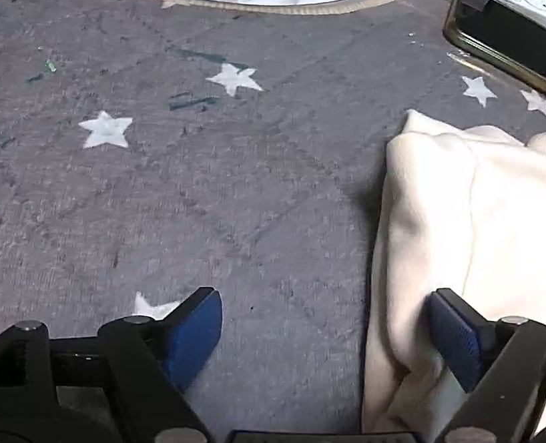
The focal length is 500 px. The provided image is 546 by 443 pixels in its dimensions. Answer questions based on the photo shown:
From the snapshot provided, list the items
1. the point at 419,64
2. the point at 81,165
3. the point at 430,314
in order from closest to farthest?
the point at 430,314 < the point at 81,165 < the point at 419,64

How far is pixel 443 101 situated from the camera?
25.5 cm

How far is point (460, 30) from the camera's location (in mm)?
279

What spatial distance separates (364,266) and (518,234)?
2.59 inches

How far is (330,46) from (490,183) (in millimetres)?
122

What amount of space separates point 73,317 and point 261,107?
0.126m

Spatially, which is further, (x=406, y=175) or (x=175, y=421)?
(x=406, y=175)

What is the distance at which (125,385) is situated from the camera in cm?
7.9

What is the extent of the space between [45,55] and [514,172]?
231 millimetres

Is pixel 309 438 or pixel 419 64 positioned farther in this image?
pixel 419 64

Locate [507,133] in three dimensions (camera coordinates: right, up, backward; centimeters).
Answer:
(13.0, 4.8, -25.1)

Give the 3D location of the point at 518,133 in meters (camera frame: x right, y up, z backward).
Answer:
(0.139, 0.049, -0.253)

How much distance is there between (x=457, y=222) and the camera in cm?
16.9

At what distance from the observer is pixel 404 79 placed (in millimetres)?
258

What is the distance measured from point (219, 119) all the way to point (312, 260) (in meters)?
0.077

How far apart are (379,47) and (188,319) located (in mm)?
208

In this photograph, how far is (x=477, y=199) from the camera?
0.187m

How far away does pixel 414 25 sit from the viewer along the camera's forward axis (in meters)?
0.288

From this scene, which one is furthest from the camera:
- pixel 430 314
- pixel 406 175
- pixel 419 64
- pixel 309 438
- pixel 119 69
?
pixel 419 64

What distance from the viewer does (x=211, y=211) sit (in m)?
0.193

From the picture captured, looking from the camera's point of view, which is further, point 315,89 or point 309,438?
point 315,89

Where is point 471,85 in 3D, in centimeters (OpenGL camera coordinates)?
(11.6, 7.9, -26.6)

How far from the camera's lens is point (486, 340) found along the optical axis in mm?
105
